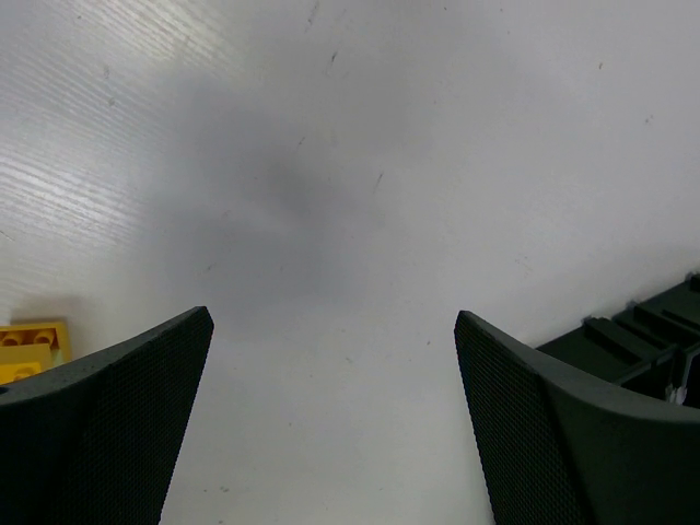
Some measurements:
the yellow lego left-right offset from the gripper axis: 6.7 inches to the left.
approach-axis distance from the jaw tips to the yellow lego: 1.2 inches.
